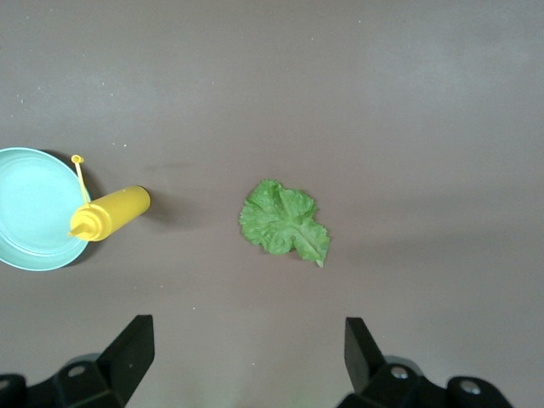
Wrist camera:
Query: Suppose the lettuce leaf is pushed on its right side, camera view. Does it slide toward the yellow squeeze bottle at pixel (103, 216)?
[A] no
[B] yes
Result: [B] yes
Query: After the wrist spins the camera half a turn around its viewing axis, where would the yellow squeeze bottle at pixel (103, 216) be relative to the lettuce leaf: left or right?
[A] left
[B] right
Result: [B] right
